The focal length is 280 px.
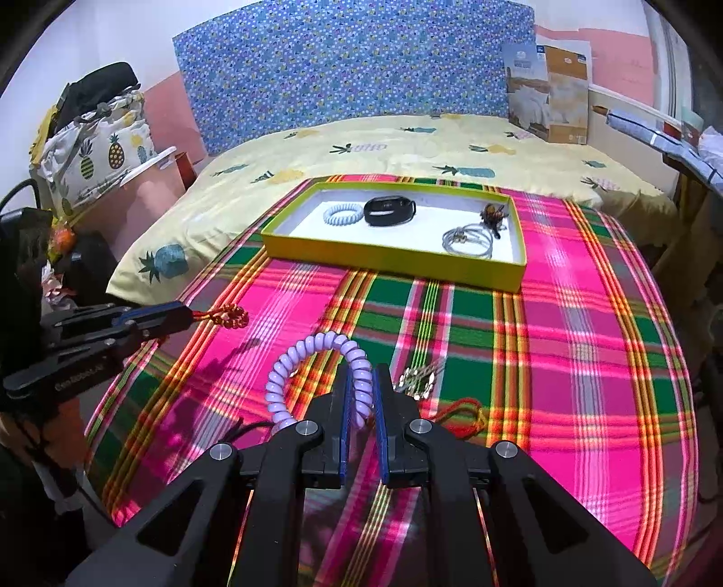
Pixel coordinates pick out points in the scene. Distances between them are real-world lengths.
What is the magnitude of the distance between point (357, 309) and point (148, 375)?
220 mm

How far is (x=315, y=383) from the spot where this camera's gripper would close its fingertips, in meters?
0.078

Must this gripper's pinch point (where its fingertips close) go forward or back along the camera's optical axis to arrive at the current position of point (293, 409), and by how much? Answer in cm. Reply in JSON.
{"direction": "forward", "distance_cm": 5.4}

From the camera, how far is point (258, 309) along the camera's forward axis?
10.10 inches

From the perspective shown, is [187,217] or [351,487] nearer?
[351,487]

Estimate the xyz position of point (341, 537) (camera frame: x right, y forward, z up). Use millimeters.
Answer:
(-10, 117, -134)

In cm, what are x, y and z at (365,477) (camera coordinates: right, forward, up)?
(0.4, 14.4, -10.6)

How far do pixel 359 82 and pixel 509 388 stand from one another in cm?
147.6

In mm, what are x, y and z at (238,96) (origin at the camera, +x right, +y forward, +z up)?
(-628, 1041, 1067)

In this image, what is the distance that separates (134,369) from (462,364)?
1.036 feet

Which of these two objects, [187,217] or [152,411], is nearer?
[152,411]

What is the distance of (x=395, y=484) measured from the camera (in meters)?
0.062

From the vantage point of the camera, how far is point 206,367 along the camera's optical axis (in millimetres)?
215

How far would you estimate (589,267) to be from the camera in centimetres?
24.0

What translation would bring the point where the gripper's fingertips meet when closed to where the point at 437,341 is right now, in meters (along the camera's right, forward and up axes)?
(0.059, 0.079, 0.007)

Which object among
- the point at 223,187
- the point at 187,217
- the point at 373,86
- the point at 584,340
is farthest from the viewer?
the point at 373,86

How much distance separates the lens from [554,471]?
0.121 m

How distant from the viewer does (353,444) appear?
161 mm

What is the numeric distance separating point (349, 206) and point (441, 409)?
29.4cm

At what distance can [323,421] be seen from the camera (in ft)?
0.261

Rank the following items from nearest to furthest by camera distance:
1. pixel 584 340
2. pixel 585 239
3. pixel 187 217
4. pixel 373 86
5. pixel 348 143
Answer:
pixel 584 340
pixel 585 239
pixel 187 217
pixel 348 143
pixel 373 86

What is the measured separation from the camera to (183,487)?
0.045 meters

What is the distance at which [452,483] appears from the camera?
51 millimetres

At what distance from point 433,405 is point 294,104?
149.0cm

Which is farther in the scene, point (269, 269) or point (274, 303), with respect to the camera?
point (269, 269)

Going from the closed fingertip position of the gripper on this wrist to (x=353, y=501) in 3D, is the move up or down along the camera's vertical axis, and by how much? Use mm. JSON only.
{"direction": "down", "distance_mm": 81}

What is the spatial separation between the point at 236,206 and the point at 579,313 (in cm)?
70.8
